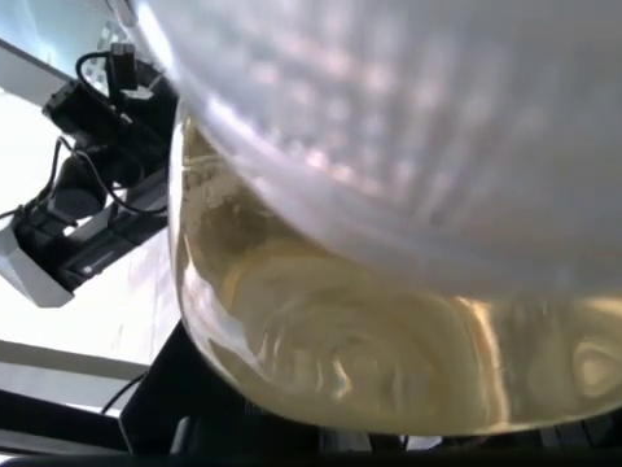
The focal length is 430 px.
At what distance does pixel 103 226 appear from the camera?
634 mm

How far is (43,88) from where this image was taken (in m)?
2.600

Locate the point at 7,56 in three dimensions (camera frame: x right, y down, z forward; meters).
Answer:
(-1.718, -1.006, 2.520)

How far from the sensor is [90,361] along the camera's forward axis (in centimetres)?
162.8

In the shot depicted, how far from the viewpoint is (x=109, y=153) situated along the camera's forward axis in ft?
1.827

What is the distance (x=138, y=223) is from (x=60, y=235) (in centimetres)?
11.9

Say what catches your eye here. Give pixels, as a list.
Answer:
- bottle (451,260)

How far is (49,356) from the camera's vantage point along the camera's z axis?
5.096 feet

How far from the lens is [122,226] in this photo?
2.060ft

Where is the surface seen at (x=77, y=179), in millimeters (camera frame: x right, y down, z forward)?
(-306, -71, 579)

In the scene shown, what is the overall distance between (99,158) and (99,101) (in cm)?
7.2

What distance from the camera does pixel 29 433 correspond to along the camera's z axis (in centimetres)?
33.4

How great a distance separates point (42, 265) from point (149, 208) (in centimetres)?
19.8

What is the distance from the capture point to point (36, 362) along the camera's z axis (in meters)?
1.510

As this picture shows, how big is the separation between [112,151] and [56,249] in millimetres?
203
